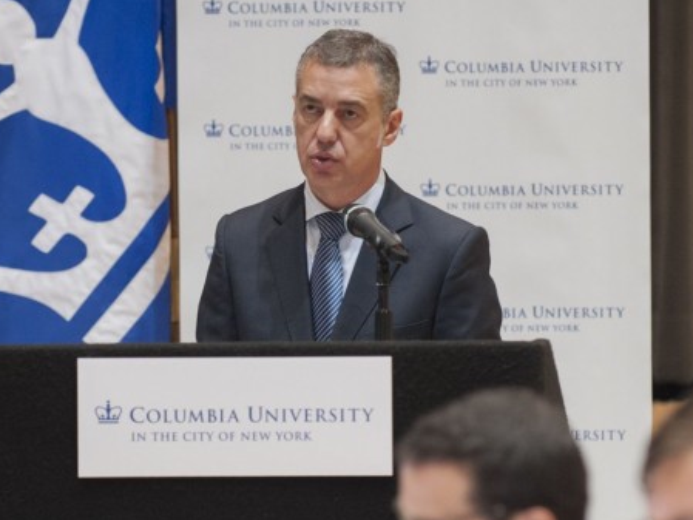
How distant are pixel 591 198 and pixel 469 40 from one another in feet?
2.59

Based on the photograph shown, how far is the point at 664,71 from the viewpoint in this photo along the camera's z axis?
1454 cm

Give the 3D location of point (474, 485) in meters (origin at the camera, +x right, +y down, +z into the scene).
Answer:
(0.16, 0.28, 3.76)

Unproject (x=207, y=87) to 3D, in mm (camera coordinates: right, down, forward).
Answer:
(-552, -687, 12193)

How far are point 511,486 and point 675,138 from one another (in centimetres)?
1093

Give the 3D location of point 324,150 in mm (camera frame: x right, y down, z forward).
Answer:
(-58, -293, 8196)

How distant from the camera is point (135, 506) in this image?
6183 mm

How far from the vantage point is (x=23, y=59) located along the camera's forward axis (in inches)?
482

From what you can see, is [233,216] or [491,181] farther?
[491,181]

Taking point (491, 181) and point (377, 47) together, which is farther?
point (491, 181)

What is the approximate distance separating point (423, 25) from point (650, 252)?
1725 millimetres

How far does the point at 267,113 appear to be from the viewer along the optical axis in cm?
1222

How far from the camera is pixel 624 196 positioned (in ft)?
39.9

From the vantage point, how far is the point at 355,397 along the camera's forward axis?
6.07 metres

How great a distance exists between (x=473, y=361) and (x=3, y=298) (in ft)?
20.8

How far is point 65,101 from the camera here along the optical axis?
12260 mm

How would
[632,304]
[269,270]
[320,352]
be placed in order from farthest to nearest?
[632,304] → [269,270] → [320,352]

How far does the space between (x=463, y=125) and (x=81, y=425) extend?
20.4 feet

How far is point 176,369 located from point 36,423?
1.03 feet

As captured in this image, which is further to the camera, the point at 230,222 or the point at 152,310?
the point at 152,310

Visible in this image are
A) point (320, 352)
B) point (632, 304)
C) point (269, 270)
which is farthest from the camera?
point (632, 304)

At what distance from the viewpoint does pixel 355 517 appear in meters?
6.14

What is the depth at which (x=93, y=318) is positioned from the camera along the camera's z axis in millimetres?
12321
